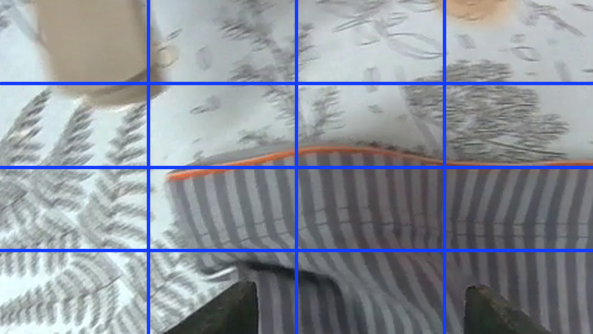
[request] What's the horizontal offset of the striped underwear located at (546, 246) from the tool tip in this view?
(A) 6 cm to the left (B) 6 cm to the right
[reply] (B)
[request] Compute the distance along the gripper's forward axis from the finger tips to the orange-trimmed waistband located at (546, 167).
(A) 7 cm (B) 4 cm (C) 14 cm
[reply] (A)
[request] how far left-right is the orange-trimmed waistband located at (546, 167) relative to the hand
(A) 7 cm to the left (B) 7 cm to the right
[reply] (B)
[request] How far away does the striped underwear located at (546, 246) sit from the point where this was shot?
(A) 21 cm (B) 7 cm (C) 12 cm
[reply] (A)
